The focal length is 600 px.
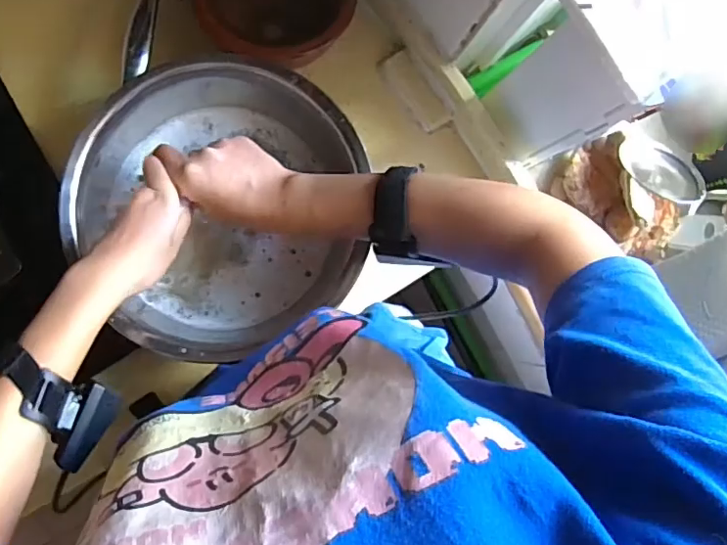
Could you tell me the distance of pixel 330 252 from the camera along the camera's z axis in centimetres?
59.8

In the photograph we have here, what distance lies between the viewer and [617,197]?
743 mm

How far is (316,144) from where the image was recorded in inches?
23.20

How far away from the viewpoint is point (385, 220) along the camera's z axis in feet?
1.440

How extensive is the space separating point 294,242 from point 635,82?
34.7cm

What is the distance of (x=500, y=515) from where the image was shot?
0.201 meters

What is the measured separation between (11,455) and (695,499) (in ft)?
1.200

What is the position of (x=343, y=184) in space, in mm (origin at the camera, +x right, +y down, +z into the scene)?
(-14, -68, 468)

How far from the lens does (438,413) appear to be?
0.252 m

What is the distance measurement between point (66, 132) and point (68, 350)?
1.038 ft

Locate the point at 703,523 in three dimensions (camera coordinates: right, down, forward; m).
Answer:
(0.122, 0.079, 0.170)

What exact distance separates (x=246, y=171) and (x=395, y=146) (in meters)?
0.218

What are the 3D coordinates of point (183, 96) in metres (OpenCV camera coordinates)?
(-0.181, -0.188, 0.592)

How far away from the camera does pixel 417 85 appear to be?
647 mm

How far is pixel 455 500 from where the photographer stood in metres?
0.209

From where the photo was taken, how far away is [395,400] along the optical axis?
10.74 inches

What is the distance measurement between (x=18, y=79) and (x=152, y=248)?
335 mm
